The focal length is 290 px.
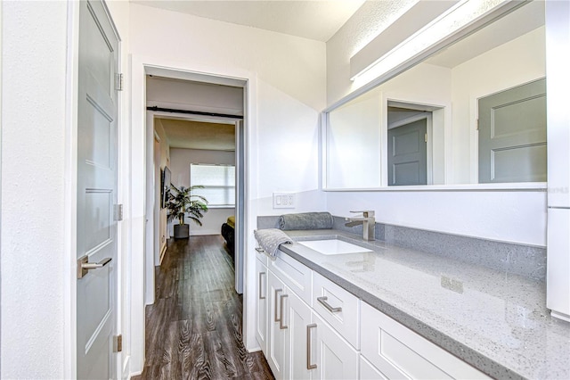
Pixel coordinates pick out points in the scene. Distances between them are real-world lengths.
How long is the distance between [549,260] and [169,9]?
230 cm

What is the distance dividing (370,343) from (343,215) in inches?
51.8

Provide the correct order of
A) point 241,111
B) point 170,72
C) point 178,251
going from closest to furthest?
point 170,72 < point 241,111 < point 178,251

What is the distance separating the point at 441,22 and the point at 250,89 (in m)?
1.26

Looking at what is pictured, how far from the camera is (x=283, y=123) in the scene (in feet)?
7.25

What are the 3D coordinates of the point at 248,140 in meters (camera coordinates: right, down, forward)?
(-0.26, -0.36, 2.11)

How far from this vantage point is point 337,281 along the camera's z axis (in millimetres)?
1001

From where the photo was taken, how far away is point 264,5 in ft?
6.10

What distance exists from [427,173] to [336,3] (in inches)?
49.4

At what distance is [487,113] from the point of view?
112cm

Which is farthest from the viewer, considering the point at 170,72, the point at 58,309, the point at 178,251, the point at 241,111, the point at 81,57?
the point at 178,251

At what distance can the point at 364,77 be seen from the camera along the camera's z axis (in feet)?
6.07

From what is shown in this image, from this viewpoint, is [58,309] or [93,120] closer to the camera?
[58,309]

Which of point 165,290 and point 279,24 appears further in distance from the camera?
point 165,290

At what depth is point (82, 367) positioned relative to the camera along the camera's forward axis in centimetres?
109

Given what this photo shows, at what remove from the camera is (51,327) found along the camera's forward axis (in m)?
0.84

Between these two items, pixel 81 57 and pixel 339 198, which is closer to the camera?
pixel 81 57

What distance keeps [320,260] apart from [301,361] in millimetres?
502

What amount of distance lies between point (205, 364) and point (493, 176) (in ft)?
6.58

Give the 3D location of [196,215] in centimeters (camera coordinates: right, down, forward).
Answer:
(-229, 66, 741)

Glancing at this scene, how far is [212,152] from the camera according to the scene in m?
7.89

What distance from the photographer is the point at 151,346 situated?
2.17m

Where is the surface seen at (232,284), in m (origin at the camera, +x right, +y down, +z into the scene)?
(-0.66, 1.19, 3.63)
